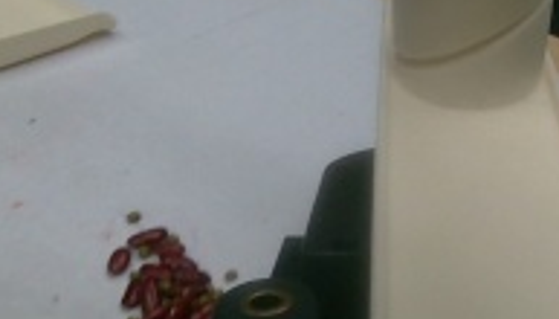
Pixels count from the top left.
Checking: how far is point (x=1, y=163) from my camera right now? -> 32.3 cm.
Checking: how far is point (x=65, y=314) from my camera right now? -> 25.4 cm.
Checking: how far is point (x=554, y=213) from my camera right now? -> 7.9 cm.
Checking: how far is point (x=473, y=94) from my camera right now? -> 9.4 cm.
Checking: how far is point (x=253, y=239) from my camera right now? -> 28.8 cm.
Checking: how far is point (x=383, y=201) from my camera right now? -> 8.5 cm.
